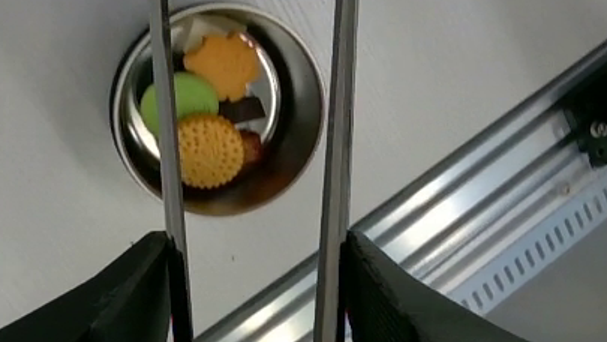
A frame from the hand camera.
> Swinging the camera left or right would put the bright green round biscuit at [194, 93] closer to the centre of view. Which is it?
left
> If an object at the centre and the yellow biscuit at [210, 143] were listed from left to right, would the yellow biscuit at [210, 143] be listed before or after the centre object?
before
